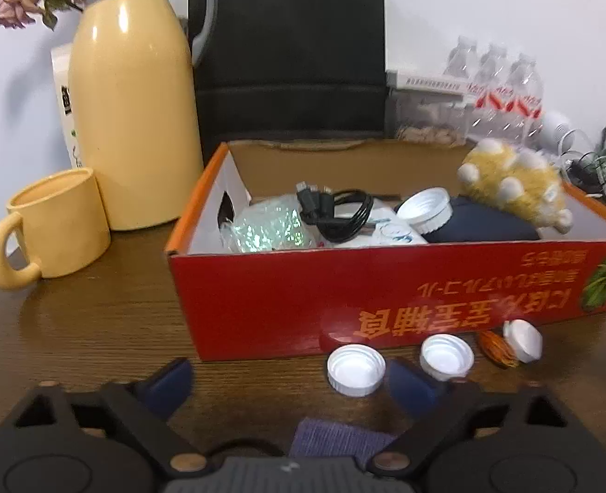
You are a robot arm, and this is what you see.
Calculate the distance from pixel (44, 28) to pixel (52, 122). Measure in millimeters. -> 198 millimeters
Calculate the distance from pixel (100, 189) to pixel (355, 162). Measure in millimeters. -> 268 millimeters
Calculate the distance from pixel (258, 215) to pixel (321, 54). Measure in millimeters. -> 288 millimeters
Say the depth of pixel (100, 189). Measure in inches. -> 12.1 inches
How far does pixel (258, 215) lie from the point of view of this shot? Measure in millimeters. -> 224 millimeters
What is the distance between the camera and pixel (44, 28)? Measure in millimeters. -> 411 millimeters
